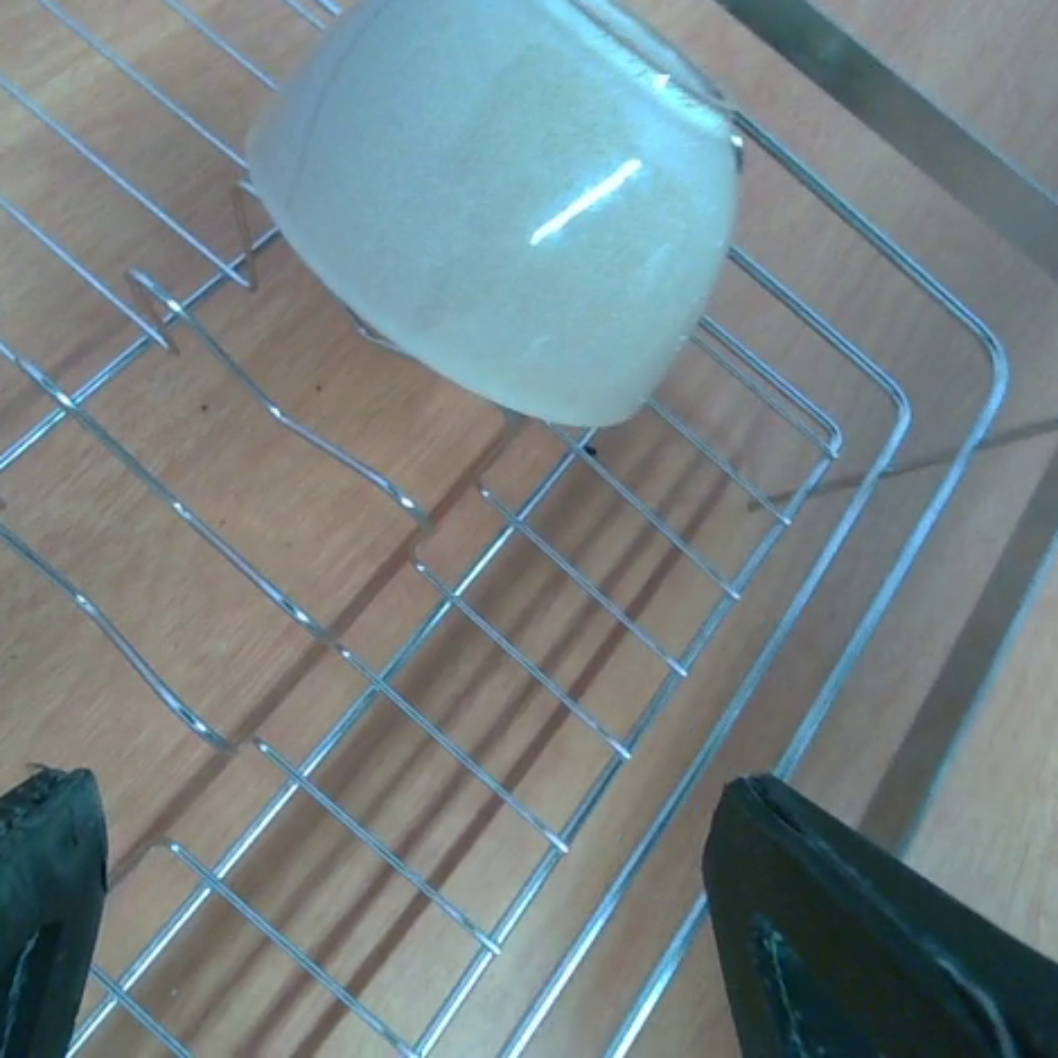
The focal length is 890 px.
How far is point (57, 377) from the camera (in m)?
0.260
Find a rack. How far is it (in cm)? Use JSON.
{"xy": [783, 515], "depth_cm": 29.2}
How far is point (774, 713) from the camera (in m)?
0.274
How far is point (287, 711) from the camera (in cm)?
24.4
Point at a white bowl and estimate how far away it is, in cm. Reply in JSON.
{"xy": [492, 161], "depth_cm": 16.1}
